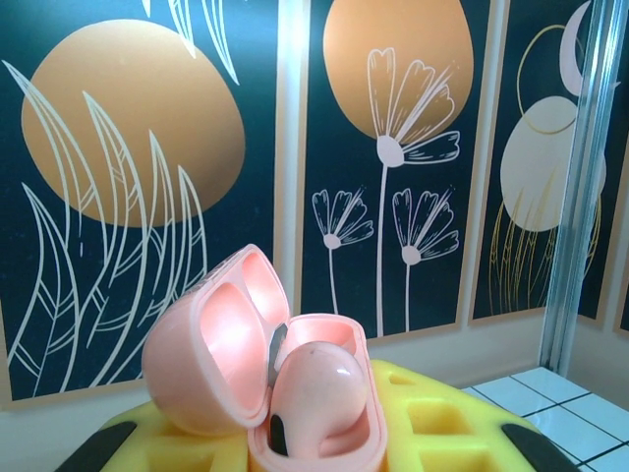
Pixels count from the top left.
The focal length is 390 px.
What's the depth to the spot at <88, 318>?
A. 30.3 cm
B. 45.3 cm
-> B
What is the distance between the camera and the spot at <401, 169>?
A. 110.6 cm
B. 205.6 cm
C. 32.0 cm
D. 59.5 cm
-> D
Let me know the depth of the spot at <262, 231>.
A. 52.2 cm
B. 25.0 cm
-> A
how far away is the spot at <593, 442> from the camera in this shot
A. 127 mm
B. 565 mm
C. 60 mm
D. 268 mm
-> B
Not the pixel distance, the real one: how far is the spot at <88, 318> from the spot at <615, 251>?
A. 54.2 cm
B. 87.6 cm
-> B
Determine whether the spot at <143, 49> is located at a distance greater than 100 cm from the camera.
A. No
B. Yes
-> A
